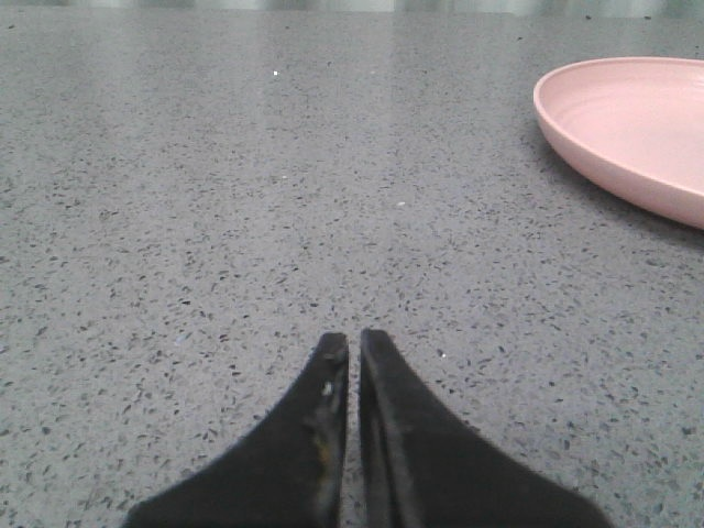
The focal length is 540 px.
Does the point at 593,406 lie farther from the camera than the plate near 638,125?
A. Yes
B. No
B

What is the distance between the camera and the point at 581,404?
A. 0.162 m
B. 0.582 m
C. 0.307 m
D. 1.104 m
A

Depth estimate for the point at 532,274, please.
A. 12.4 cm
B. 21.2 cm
B

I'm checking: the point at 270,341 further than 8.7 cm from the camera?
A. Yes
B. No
A

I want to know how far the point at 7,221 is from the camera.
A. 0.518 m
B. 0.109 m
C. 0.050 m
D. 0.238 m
D

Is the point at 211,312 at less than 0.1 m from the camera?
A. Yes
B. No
B

